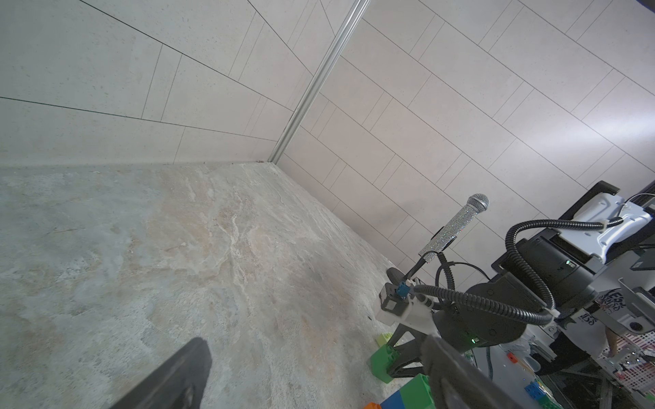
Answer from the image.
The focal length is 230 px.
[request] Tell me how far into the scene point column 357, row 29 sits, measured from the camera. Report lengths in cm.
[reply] around 74 cm
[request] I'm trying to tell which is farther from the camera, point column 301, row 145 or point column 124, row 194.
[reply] point column 301, row 145
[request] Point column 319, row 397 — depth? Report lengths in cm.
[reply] around 29 cm
